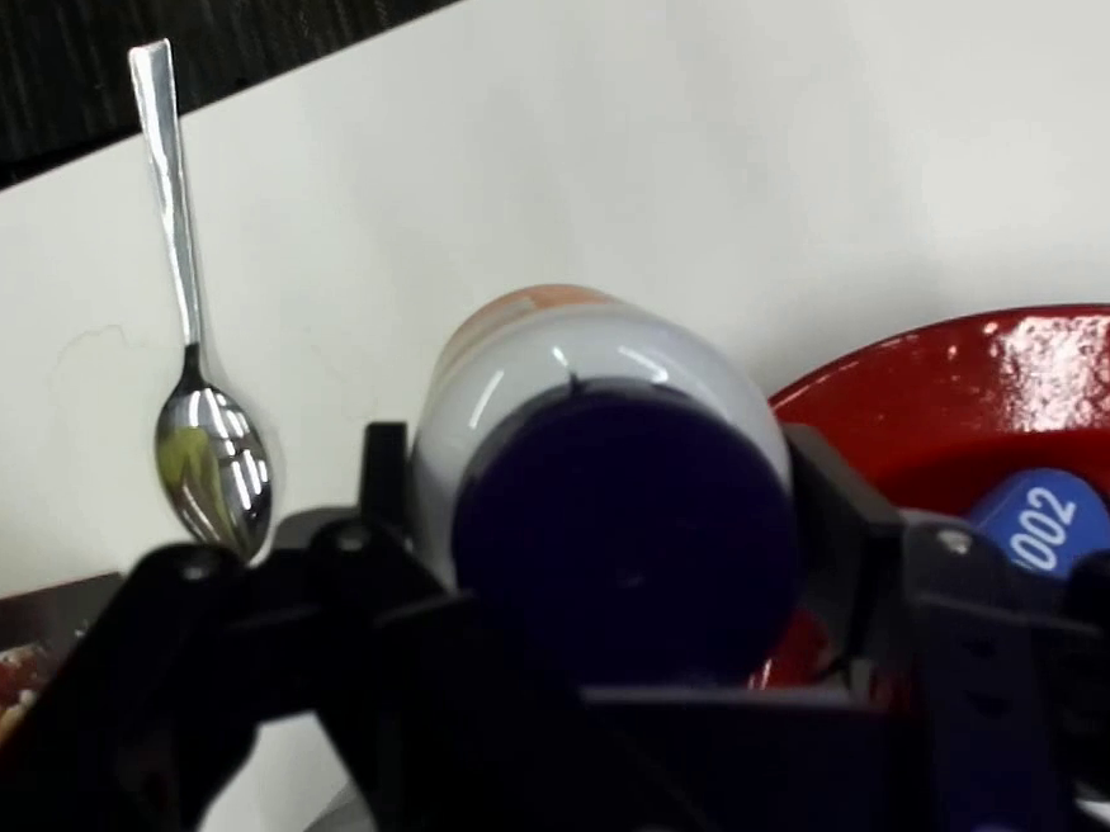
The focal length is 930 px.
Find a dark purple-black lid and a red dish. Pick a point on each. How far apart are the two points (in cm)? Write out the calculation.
Dark purple-black lid: pixel (622, 532), depth ~ 14.1 cm
Red dish: pixel (1085, 390), depth ~ 25.4 cm
Difference in the image plane ~ 15.1 cm
Depth difference = 25.4 - 14.1 = 11.3 cm
Total distance = sqrt(difference in the image plane**2 + depth difference**2) = sqrt(15.1**2 + 11.3**2) = 18.9 cm
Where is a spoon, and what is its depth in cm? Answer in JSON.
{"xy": [211, 455], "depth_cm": 33.8}
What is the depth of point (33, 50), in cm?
130.5
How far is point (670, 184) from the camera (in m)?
0.304
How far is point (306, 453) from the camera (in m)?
0.335
